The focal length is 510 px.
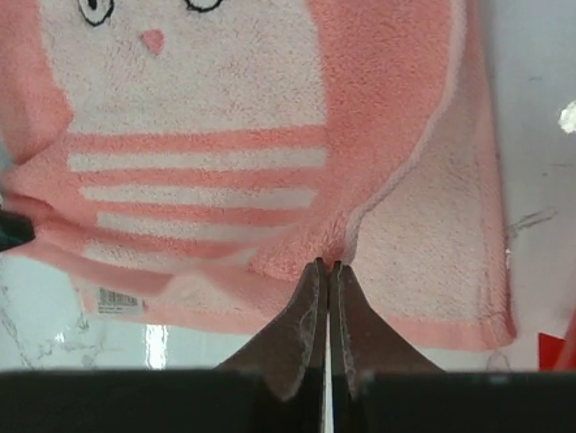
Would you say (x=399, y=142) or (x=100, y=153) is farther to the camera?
(x=100, y=153)

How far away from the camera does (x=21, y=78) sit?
0.26 meters

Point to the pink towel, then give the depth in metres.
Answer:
(246, 86), 0.207 metres

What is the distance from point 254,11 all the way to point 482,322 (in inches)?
6.14

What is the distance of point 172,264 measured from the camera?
0.845 feet

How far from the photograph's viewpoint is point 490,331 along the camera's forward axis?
209 millimetres

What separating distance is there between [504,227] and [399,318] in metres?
0.06

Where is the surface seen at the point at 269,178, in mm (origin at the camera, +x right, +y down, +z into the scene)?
(-8, -16, 218)

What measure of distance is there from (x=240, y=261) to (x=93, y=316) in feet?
0.42

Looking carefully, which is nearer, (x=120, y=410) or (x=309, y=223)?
(x=120, y=410)

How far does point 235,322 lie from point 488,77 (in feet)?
0.56

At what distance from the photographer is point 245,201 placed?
0.746ft

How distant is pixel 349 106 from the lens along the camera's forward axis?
0.19m

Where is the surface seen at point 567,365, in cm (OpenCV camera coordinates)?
(7.0, 3.7, 12.1)

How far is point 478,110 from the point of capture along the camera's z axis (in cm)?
17.7

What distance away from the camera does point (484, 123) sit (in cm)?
17.9

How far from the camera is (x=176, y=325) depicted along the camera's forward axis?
288 millimetres
